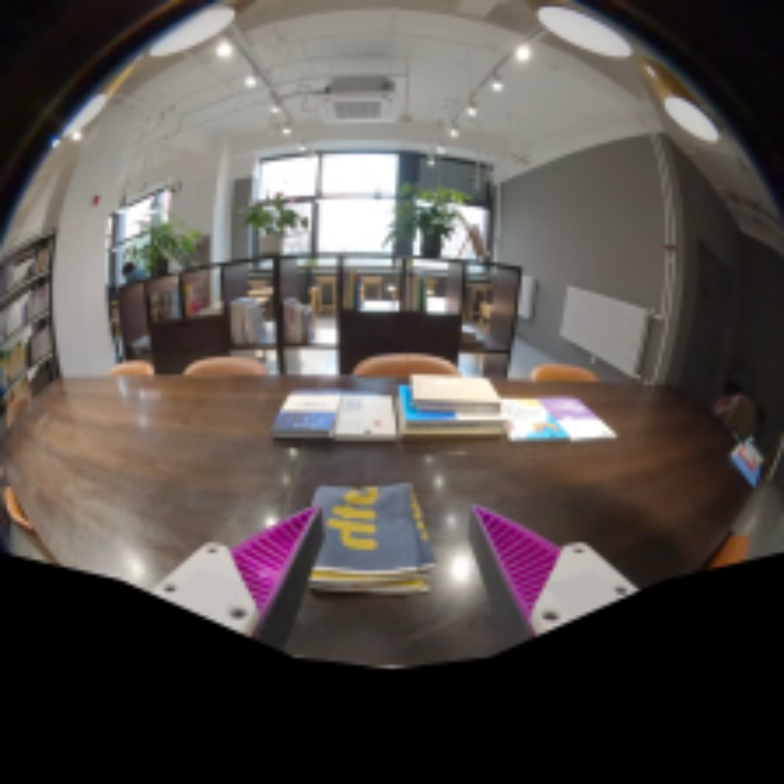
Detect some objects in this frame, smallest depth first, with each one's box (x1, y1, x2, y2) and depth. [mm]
- book: [308, 483, 434, 595]; 425 mm
- book: [399, 385, 504, 434]; 732 mm
- book: [273, 392, 340, 438]; 758 mm
- book: [332, 396, 399, 441]; 784 mm
- book: [410, 374, 500, 413]; 793 mm
- book: [500, 399, 570, 441]; 825 mm
- book: [539, 396, 616, 441]; 827 mm
- orange chair: [186, 357, 266, 378]; 1079 mm
- orange chair: [354, 354, 462, 378]; 1138 mm
- orange chair: [532, 364, 598, 382]; 1191 mm
- green potted plant: [126, 217, 203, 276]; 1463 mm
- green potted plant: [385, 182, 466, 259]; 1591 mm
- green potted plant: [245, 192, 308, 256]; 1689 mm
- white radiator: [560, 287, 651, 378]; 2518 mm

